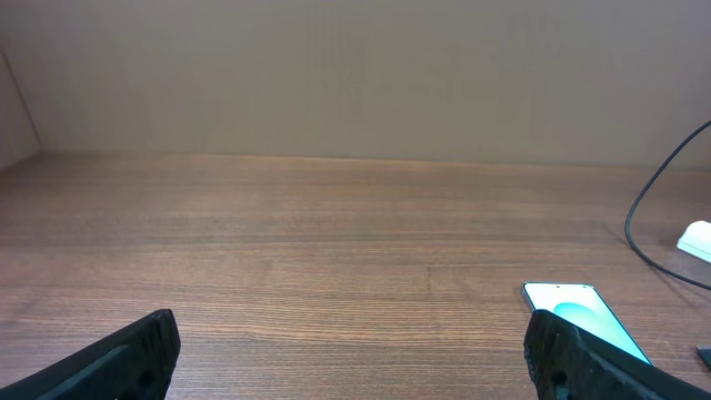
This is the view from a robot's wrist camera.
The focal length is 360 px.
Hey, is the phone at (x=571, y=300) within 700 millimetres of your fingertips right now?
A. No B. Yes
Answer:
B. Yes
